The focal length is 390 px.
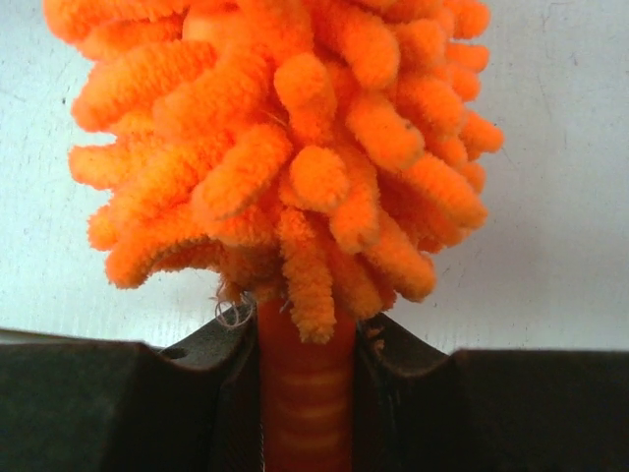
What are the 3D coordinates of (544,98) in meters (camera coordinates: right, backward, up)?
(0.113, -0.188, 0.069)

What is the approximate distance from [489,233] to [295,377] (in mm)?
136

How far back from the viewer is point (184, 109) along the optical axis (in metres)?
0.062

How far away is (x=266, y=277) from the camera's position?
0.078 metres

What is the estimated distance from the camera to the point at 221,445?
2.29 inches

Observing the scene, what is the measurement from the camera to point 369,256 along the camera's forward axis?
0.246 ft

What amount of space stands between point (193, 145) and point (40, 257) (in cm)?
18.7

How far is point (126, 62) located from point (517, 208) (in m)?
0.179

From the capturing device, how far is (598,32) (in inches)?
7.40

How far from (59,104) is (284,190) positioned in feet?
0.660

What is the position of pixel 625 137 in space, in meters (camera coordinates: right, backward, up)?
(0.149, -0.184, 0.049)

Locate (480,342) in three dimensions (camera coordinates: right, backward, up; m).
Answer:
(0.079, -0.184, -0.049)

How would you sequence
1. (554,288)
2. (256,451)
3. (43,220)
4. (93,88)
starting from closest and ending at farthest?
(93,88)
(256,451)
(554,288)
(43,220)

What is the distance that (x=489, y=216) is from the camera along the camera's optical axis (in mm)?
187

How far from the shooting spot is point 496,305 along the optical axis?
0.606 feet

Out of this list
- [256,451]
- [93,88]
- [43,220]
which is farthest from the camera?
[43,220]

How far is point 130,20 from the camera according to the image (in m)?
0.065

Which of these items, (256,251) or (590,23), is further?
(590,23)

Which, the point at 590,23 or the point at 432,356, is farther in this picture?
the point at 590,23

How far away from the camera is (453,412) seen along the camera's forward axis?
0.119 ft

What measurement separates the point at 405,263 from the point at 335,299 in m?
0.016

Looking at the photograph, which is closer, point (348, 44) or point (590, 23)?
point (348, 44)
